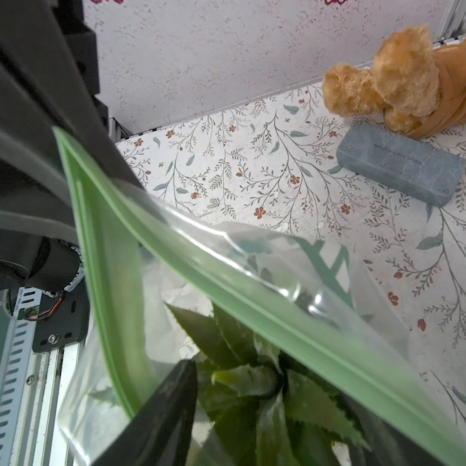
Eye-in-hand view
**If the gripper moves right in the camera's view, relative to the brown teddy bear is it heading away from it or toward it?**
toward it

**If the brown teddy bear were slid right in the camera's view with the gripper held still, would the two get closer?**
no

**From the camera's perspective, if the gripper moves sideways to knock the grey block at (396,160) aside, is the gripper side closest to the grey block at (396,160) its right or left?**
right

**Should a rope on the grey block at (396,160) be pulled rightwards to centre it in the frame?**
no

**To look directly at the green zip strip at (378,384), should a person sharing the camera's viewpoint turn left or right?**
right

